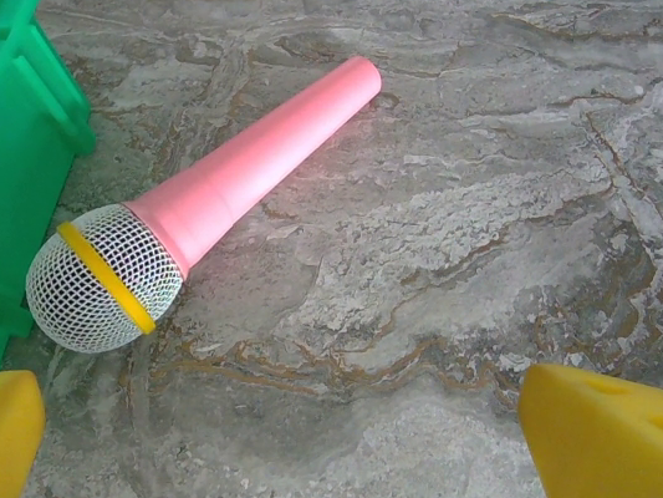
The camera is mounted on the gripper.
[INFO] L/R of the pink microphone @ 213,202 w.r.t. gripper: left
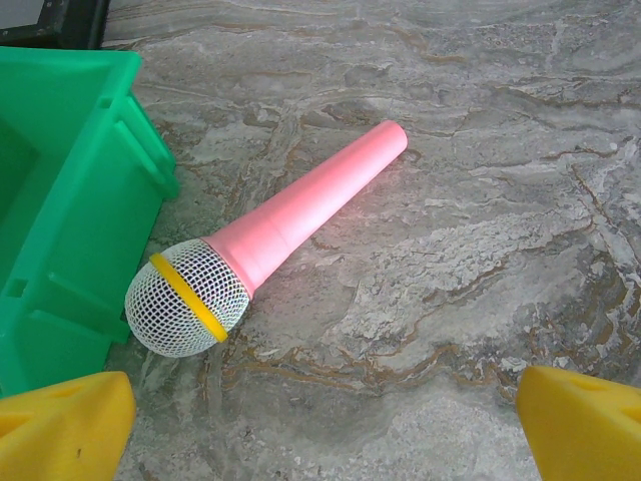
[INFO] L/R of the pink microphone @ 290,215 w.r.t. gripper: left
